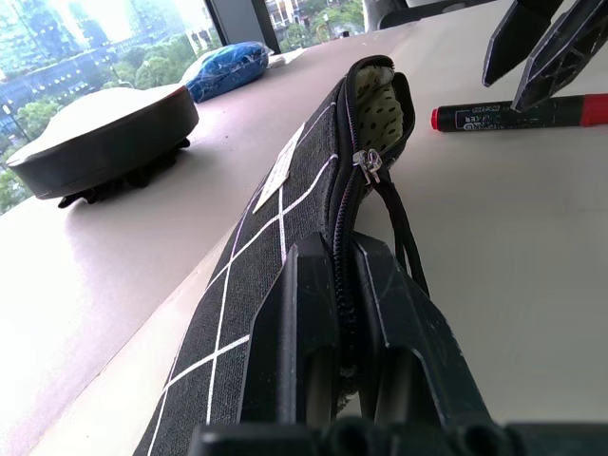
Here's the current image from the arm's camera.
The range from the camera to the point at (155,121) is thirty-six centimetres.
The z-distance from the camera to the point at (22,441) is seventeen centimetres.
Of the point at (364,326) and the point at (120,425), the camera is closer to the point at (364,326).
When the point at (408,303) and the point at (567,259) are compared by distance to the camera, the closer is the point at (408,303).
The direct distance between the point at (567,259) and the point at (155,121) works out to thirty-five centimetres.
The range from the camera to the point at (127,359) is twenty centimetres.
